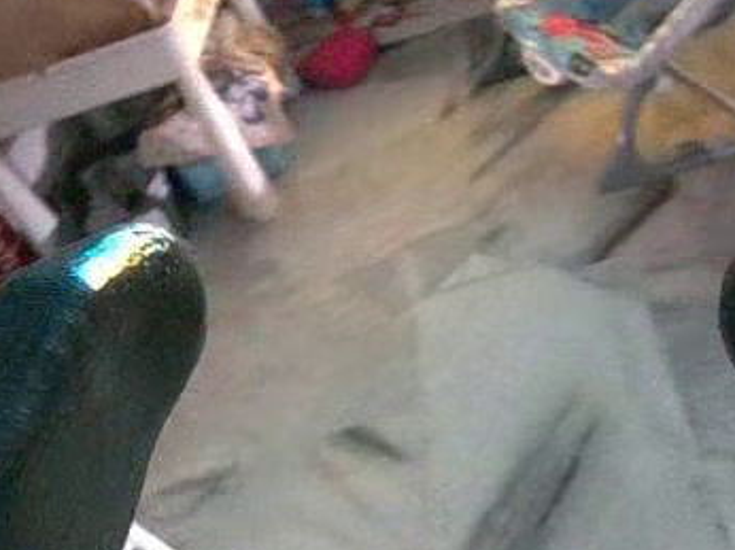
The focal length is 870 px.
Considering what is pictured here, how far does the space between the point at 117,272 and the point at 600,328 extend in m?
1.07

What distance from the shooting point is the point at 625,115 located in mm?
1156

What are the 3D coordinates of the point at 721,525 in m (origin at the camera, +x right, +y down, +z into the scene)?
(0.362, 0.256, 0.885)

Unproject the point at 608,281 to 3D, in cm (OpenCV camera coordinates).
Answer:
(32.3, 0.8, 115.0)

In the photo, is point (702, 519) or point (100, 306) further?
point (702, 519)

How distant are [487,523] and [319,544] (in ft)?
0.67

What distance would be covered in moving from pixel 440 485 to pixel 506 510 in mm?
89

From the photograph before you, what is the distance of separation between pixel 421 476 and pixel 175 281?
0.99 metres

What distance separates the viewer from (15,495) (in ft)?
0.21

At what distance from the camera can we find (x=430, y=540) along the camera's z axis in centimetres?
99.5

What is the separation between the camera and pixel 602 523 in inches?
36.70

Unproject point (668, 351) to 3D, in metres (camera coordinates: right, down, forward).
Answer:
(0.364, 0.092, 1.040)

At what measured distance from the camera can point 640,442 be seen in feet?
3.20

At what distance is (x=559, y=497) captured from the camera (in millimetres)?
970

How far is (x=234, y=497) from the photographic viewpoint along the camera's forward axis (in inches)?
44.84

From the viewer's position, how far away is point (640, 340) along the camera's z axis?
3.499 feet

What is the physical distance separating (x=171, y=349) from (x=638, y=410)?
978 mm

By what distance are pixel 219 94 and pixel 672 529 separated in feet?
3.23

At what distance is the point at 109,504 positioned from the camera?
0.08 m
